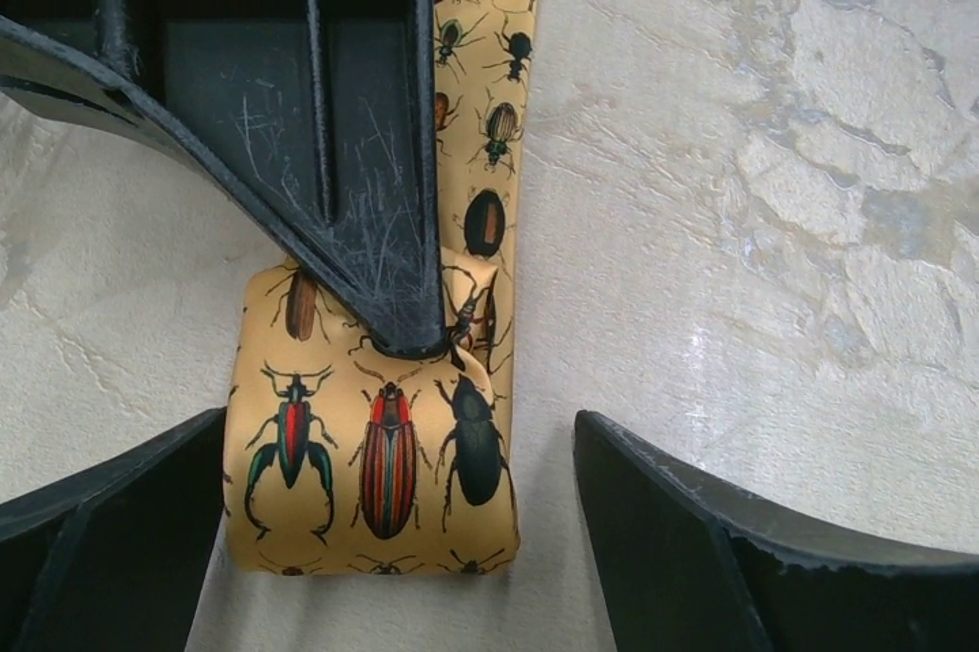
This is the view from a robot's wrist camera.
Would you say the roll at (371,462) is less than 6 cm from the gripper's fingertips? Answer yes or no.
yes
